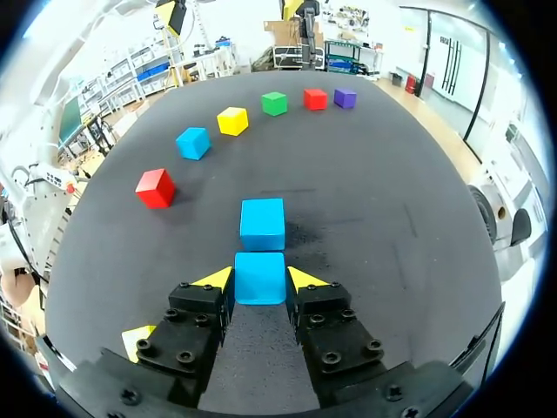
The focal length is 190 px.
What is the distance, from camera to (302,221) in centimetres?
15.6

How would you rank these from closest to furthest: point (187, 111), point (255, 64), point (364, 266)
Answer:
point (364, 266) < point (187, 111) < point (255, 64)

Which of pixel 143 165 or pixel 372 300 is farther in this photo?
pixel 143 165

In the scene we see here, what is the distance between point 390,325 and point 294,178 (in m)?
0.166

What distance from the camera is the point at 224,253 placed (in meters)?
0.143

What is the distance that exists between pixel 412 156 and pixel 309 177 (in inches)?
6.93

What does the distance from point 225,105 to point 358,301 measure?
0.364 meters

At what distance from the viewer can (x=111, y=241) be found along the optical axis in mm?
154

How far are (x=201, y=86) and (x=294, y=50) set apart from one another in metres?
3.432

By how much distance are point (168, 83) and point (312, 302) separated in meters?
4.891

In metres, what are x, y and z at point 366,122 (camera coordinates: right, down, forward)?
(0.168, -0.133, 0.253)

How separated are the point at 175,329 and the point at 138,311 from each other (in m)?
0.111

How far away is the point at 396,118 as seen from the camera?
266 mm

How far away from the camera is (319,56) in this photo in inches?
104.23

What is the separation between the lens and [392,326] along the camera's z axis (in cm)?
9.0

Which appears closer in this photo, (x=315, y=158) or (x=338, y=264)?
(x=338, y=264)

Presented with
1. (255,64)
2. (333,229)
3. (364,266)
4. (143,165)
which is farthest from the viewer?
(255,64)

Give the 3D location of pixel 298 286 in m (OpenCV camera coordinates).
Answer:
(0.015, 0.039, 0.077)

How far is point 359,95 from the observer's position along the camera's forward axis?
1.082 feet

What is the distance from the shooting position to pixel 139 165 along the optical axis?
0.764ft

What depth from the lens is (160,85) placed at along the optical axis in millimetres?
3255

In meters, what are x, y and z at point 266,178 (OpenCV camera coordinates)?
(0.001, -0.025, 0.190)
